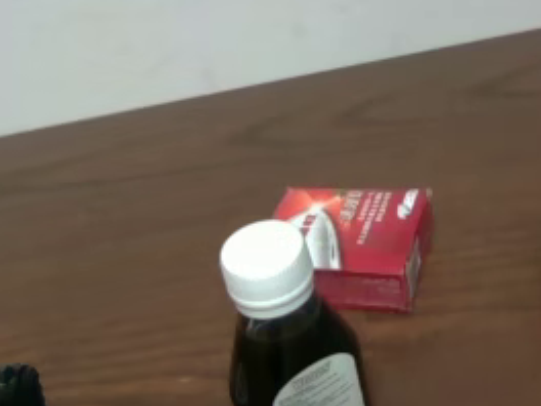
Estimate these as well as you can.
Work out which of point (417,208) and point (501,154) is closer to the camera.
(a) point (501,154)
(b) point (417,208)
=> (b)
At what distance from the camera does point (521,402) appear?
(a) 27.9 centimeters
(b) 47.0 centimeters
=> (a)
distance from camera to point (287,267)?
(a) 41.6 centimeters
(b) 11.5 centimeters
(c) 21.9 centimeters
(d) 6.1 centimeters
=> (c)
Could you estimate how far point (52,242) is from the camera?
(a) 28.9 centimeters
(b) 17.8 centimeters
(c) 75.8 centimeters
(d) 46.8 centimeters
=> (d)
Report the depth value at point (5,343).
(a) 18.3 centimeters
(b) 26.9 centimeters
(c) 39.4 centimeters
(d) 12.5 centimeters
=> (c)
How far is point (193,115) from me, looking through this camera?
(a) 36.6 centimeters
(b) 58.7 centimeters
=> (b)
